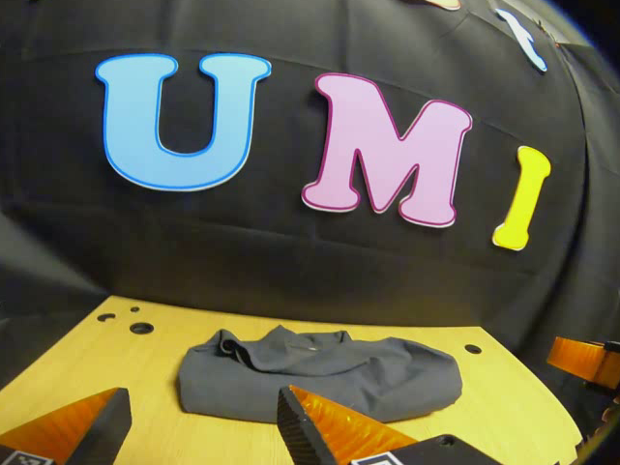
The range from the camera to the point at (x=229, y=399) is 0.384 meters.
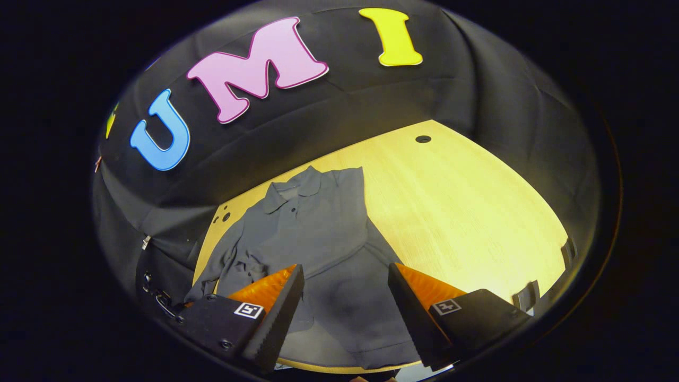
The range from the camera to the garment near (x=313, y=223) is 0.401 meters.
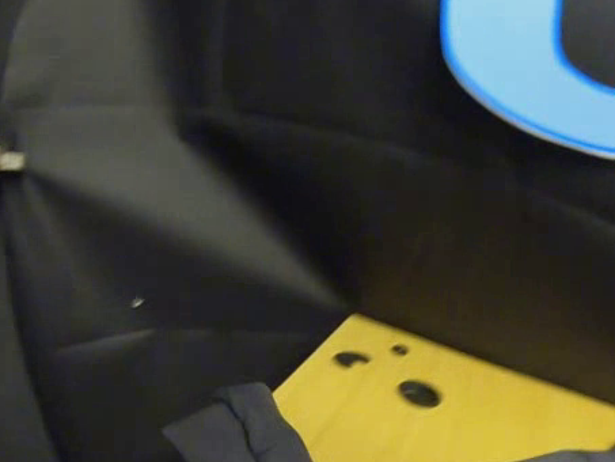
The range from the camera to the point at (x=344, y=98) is 0.436 meters.
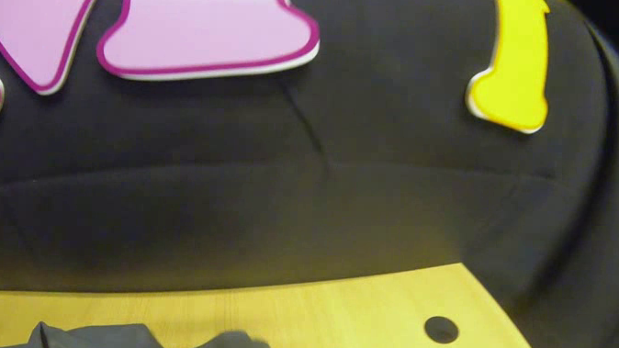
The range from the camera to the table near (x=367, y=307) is 0.367 meters.
